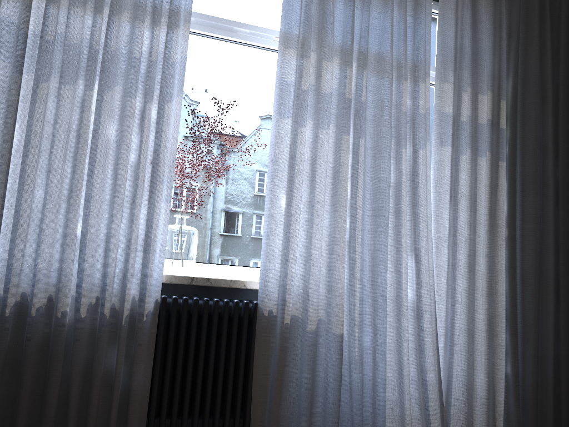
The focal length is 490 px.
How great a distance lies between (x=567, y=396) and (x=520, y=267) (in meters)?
0.73

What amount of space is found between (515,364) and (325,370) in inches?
41.6

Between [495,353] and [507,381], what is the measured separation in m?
0.18

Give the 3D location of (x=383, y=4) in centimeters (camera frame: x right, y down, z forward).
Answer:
(52, -114, 259)

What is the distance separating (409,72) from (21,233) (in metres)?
2.02

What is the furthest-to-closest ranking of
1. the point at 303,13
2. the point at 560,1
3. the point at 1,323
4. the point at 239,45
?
the point at 560,1
the point at 239,45
the point at 303,13
the point at 1,323

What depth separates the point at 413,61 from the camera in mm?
2605

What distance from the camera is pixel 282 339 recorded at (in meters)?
2.21

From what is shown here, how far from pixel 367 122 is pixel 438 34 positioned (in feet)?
2.33

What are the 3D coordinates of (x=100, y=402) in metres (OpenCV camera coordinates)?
(-0.75, 0.73, 1.99)

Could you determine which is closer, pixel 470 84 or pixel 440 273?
pixel 440 273

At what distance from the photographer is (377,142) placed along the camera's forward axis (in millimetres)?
2480

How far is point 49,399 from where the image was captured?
1913mm

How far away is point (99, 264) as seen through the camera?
81.3 inches

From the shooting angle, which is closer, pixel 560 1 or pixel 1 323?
pixel 1 323

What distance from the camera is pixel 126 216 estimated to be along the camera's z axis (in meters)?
2.10

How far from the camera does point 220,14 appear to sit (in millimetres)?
2740

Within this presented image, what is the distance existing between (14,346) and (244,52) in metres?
1.85

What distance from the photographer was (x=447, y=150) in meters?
2.62

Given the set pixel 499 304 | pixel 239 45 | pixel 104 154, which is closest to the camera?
pixel 104 154

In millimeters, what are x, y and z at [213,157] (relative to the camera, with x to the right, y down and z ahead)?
(-381, -345, 2648)

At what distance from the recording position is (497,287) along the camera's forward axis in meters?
2.59
